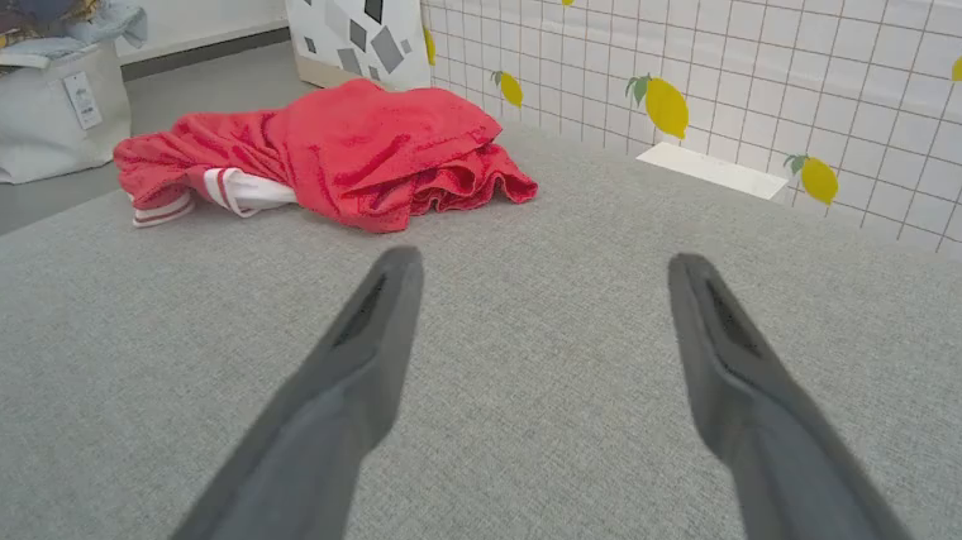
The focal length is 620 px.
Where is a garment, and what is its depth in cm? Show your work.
Position in the image: (384, 157)
Edge pixels: (133, 207), (500, 128)
Size in the image = √((500 - 133)² + (207 - 128)²) = 375 px
True size ≈ 24.7 cm
Distance from the camera = focal length × true size / size in the image = 620 × 24.7 / 375 = 40.8 cm
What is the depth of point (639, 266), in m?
0.347
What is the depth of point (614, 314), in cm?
31.1
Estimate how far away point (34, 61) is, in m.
1.141
